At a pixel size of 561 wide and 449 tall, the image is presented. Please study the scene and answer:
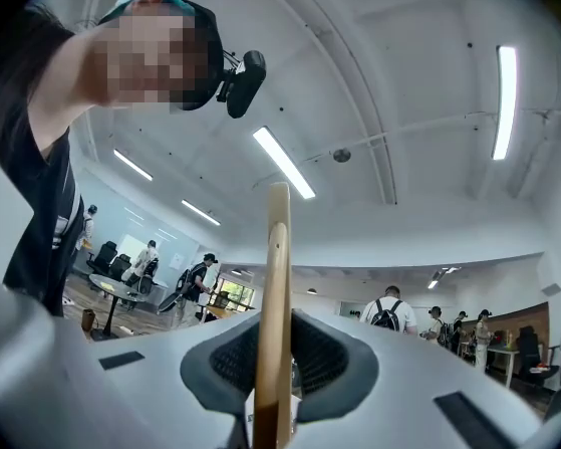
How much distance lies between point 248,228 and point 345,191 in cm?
395.1

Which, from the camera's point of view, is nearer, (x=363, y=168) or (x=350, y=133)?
(x=350, y=133)

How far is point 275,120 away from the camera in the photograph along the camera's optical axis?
247.1 centimetres

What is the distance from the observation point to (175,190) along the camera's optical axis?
194.70 inches

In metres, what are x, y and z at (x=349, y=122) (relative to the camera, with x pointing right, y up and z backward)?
(1.118, 1.674, -2.106)

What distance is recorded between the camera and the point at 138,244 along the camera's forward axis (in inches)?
151.72

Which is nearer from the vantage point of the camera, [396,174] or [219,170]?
[396,174]

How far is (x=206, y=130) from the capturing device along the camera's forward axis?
2956 millimetres

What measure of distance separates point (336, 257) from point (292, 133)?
2.66 m

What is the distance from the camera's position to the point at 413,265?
6.780ft

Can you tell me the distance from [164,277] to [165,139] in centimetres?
437.9

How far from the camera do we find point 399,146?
1940 mm

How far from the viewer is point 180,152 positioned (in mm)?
3681

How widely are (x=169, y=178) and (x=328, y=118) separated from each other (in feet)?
17.89

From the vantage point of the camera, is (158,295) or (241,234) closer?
(158,295)

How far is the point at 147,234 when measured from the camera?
13.485ft

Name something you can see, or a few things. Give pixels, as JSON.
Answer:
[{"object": "wooden hanger", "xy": [276, 305]}]

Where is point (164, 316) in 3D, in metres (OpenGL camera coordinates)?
(-3.180, -2.477, -3.101)
